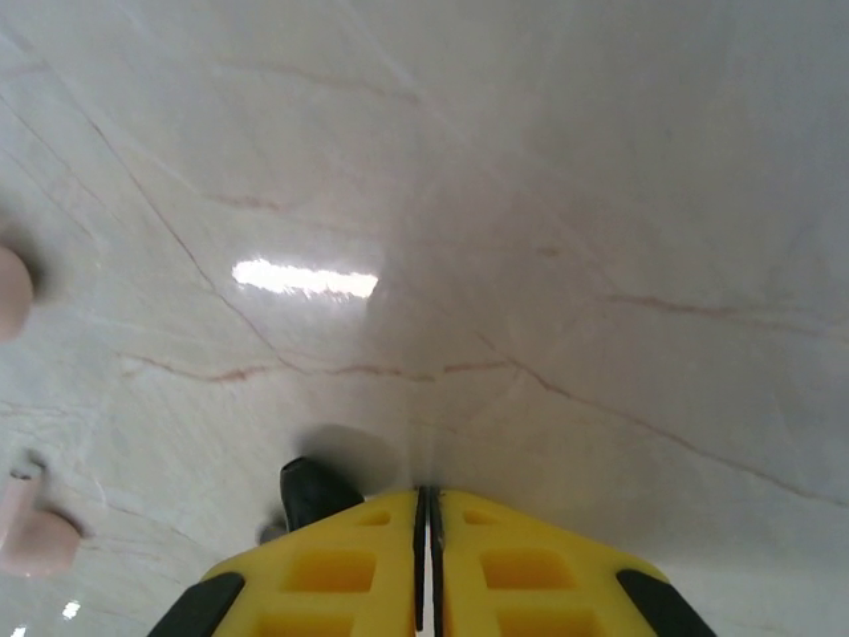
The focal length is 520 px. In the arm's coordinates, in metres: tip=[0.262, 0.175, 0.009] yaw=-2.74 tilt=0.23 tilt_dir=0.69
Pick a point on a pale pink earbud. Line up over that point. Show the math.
Pale pink earbud: at (40, 540)
Spot straight below the gripper: (428, 511)
Offset right in the picture ≈ -0.093 m
Offset up in the picture ≈ -0.028 m
Picture right, in the arm's axes = (cos(yaw), sin(yaw)) = (cos(-2.74), sin(-2.74)) = (-0.920, -0.391)
Picture up, in the arm's axes = (-sin(yaw), cos(yaw)) = (0.391, -0.920)
Move = offset right * picture right + offset up * picture up = -0.093 * (-0.920, -0.391) + (-0.028) * (0.391, -0.920) = (0.075, 0.062) m
New position = tip + move = (0.262, 0.175) + (0.075, 0.062) = (0.337, 0.237) m
Length of the move = sqrt(0.075^2 + 0.062^2) = 0.097 m
Lined up to begin with (within 0.02 m)? 0.097 >= 0.02, so no
